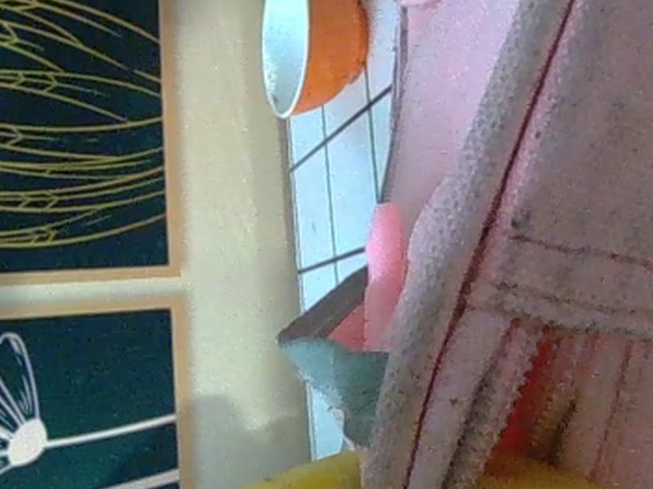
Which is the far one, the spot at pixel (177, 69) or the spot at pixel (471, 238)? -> the spot at pixel (177, 69)
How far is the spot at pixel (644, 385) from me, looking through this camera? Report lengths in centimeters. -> around 8 centimeters
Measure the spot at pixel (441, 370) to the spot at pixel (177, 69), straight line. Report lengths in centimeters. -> around 76 centimeters
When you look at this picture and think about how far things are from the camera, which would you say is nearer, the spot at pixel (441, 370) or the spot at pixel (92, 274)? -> the spot at pixel (441, 370)
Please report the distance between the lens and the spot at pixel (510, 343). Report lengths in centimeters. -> around 7 centimeters
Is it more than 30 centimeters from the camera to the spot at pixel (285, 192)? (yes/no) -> yes
